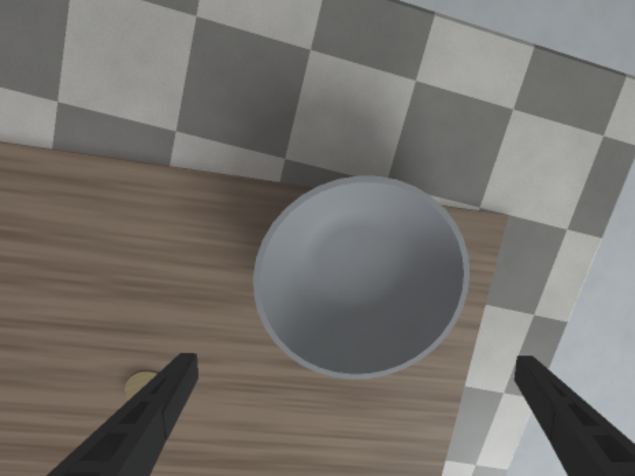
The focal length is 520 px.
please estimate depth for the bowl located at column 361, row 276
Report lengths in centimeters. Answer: I'd say 28.0 cm.
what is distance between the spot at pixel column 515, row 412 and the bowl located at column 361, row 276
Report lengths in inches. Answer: It's about 5.4 in.
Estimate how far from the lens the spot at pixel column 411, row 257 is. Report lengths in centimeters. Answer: Looks like 27.7 cm.
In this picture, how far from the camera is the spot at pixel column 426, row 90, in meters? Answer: Roughly 0.258 m from the viewpoint.
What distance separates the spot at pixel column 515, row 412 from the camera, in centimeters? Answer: The camera is 31.8 cm from the spot at pixel column 515, row 412.
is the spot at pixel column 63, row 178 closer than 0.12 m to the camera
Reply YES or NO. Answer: NO
